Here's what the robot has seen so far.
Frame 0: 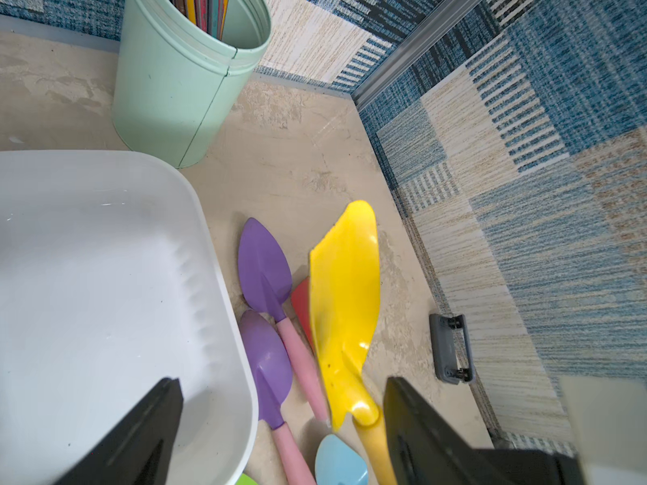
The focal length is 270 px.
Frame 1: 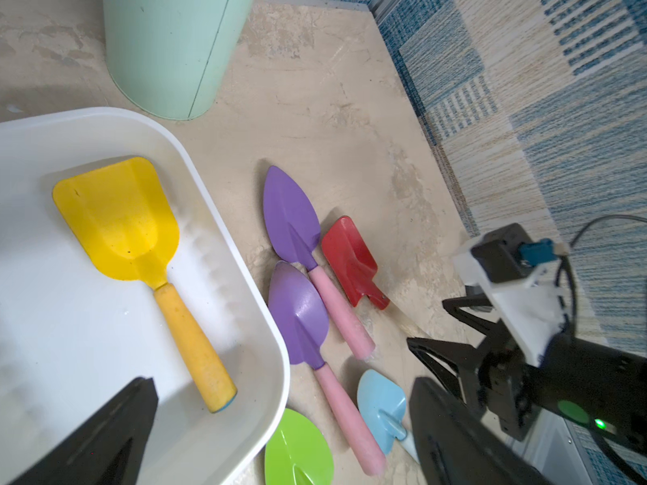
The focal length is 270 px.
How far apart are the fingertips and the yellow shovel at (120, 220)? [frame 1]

approx 18.6 centimeters

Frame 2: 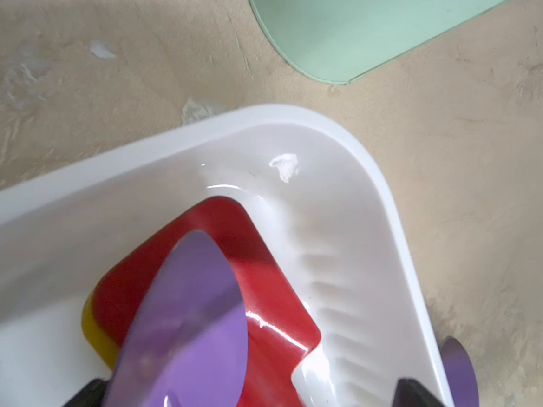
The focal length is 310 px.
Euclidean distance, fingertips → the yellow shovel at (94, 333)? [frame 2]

Something like 6.0 centimeters.

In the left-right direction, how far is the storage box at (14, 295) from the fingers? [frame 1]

That's 18.5 centimeters left.

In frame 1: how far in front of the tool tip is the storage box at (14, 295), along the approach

Around 8.7 centimeters to go.

